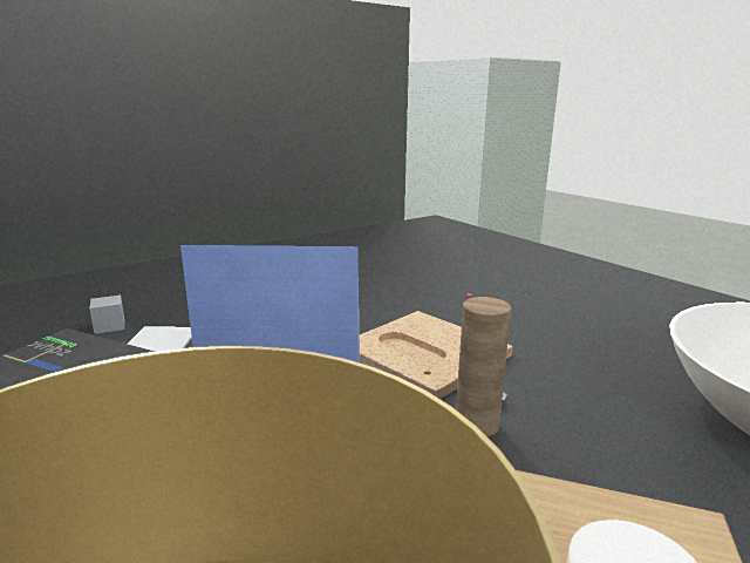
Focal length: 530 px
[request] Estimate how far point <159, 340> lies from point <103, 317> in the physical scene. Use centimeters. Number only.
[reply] 6
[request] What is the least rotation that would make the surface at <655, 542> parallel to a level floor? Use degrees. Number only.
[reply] 0
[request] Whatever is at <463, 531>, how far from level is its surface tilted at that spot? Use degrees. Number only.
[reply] 84
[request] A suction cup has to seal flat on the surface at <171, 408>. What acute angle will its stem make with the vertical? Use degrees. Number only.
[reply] 86
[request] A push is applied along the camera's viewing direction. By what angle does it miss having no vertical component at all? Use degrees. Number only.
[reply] 20
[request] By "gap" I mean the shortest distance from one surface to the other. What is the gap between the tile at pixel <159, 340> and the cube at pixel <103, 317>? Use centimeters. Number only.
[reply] 2
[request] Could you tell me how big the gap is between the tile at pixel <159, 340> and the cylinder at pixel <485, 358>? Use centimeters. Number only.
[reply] 23
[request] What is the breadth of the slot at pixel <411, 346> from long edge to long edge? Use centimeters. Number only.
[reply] 3
